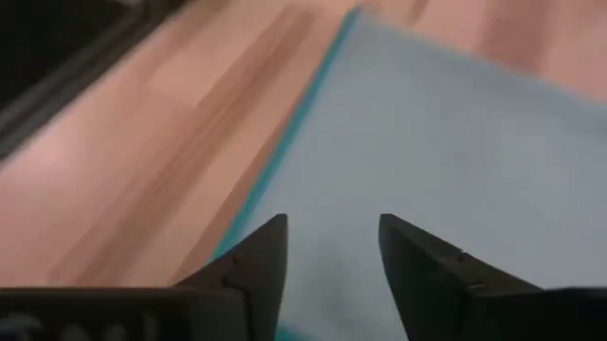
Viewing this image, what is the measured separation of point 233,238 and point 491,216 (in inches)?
4.94

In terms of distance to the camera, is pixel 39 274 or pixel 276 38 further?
pixel 276 38

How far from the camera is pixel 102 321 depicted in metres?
0.04

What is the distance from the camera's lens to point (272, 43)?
188mm

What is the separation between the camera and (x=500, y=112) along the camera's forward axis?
0.605ft

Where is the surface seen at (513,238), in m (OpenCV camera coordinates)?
(0.101, 0.032, 0.148)

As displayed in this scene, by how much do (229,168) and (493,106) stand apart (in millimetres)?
160

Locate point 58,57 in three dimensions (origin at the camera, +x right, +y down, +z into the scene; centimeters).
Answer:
(-13.4, -6.3, 16.5)

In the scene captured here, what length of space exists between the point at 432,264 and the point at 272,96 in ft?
0.42

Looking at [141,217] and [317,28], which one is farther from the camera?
[317,28]

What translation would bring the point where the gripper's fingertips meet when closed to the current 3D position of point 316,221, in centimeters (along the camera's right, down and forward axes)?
(-0.5, 0.4, 3.2)

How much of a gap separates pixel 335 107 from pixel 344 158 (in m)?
0.03

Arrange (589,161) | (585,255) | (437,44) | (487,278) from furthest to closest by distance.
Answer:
(437,44) → (589,161) → (585,255) → (487,278)

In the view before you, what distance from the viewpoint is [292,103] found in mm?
169

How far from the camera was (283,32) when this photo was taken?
7.62 inches

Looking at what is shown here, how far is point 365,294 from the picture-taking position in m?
0.13

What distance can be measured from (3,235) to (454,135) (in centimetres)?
21.7

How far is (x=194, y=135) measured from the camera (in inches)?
6.03

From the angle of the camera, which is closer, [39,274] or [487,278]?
[487,278]

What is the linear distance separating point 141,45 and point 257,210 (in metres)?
0.12

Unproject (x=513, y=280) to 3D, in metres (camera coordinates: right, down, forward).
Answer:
(0.043, 0.022, 0.062)

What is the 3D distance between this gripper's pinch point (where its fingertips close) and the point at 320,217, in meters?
0.03

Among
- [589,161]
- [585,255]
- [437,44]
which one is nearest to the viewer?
[585,255]

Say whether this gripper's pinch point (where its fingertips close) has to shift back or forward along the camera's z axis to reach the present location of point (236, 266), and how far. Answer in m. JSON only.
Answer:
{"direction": "back", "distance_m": 0.044}

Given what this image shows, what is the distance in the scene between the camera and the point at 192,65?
0.569 feet

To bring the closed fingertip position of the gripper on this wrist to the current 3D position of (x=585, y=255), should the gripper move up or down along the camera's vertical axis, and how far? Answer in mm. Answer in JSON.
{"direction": "down", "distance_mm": 22}

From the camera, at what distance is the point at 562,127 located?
0.18 meters
